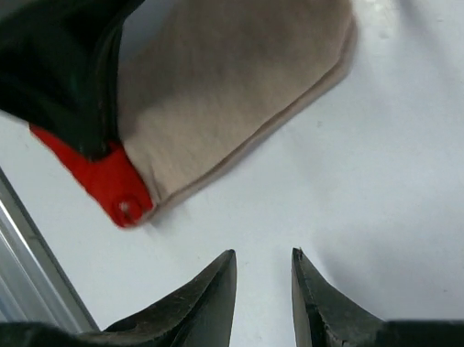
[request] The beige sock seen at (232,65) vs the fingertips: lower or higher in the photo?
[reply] Higher.
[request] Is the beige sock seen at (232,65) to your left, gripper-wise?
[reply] Yes.
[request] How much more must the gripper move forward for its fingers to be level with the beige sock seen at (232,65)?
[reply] 98 mm.
